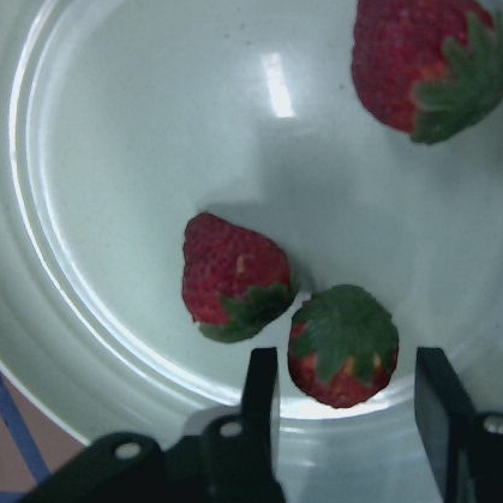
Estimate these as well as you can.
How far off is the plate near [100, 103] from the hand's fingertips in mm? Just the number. 105
